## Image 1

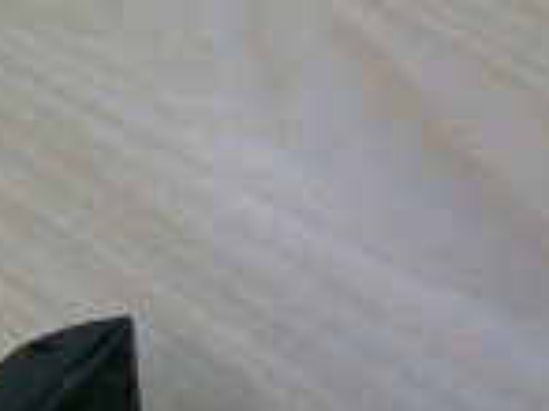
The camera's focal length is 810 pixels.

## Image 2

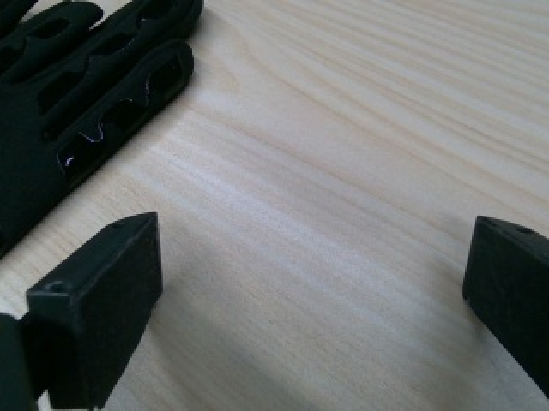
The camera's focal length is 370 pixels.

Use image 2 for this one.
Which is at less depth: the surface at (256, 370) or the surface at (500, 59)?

The surface at (256, 370).

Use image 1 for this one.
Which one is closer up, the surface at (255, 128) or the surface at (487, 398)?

The surface at (487, 398).

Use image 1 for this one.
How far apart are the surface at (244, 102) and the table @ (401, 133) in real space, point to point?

2.6 centimetres.

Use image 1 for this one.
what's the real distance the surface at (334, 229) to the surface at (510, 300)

2.8 centimetres.

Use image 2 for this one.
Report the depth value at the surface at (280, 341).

9.8 centimetres.

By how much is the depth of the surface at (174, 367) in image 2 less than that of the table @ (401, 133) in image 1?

3.3 centimetres.

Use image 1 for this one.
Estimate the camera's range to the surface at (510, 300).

10.9 centimetres.

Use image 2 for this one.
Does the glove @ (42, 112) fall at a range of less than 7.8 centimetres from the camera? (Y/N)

N.

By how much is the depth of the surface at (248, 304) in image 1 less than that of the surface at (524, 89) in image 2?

2.4 centimetres.

